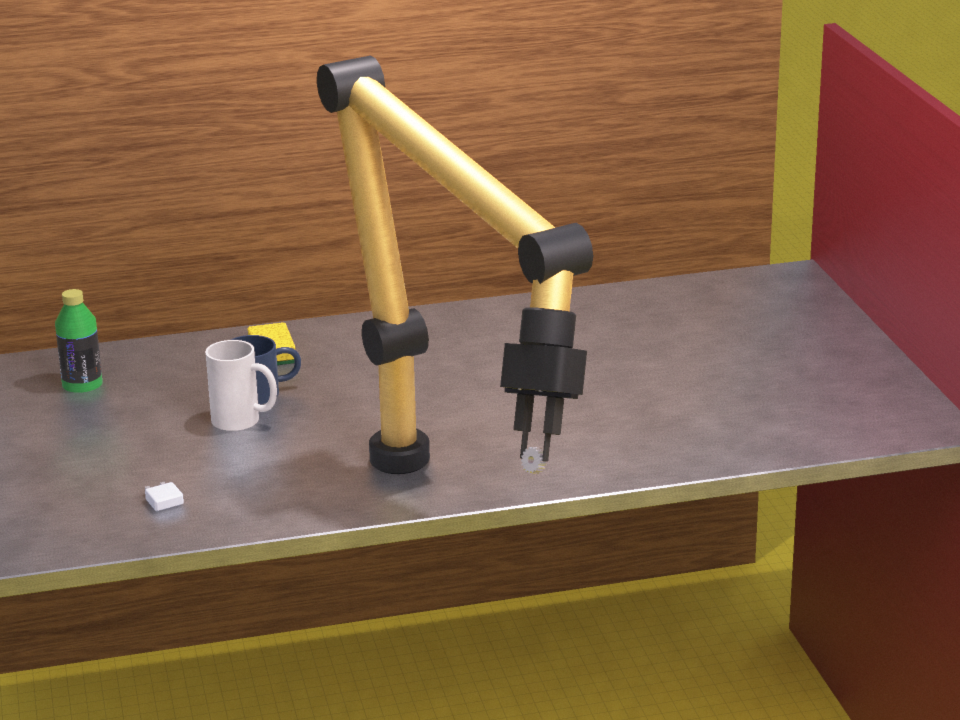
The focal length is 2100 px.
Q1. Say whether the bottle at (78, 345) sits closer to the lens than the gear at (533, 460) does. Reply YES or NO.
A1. NO

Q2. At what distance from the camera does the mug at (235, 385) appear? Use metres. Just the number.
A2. 3.00

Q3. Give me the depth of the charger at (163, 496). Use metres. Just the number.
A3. 2.83

